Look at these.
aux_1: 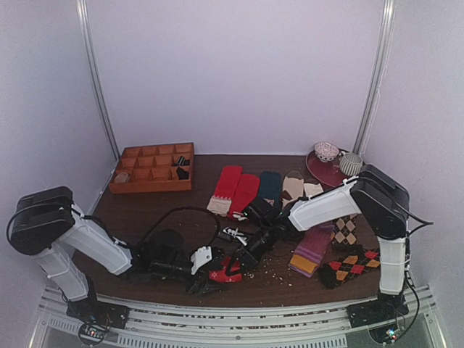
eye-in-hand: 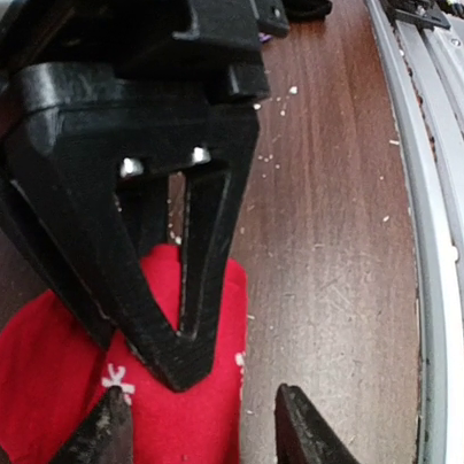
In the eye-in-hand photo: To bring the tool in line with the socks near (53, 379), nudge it left.
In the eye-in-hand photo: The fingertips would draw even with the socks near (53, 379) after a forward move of 1.4 cm.
